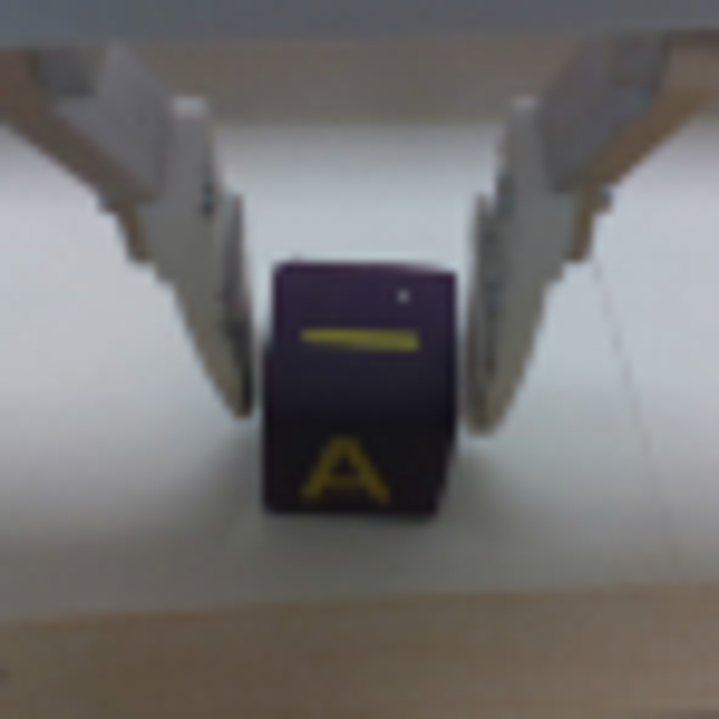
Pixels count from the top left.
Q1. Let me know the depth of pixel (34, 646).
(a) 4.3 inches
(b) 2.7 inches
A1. a

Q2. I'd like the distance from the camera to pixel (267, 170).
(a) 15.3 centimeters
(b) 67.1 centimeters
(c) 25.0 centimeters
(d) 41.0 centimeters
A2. c

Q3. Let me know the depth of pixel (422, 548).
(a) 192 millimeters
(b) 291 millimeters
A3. a

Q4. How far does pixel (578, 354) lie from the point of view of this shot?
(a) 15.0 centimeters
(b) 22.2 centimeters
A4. b

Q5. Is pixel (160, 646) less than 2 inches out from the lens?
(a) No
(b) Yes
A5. a

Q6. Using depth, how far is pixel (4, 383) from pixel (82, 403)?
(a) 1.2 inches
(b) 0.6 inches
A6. b

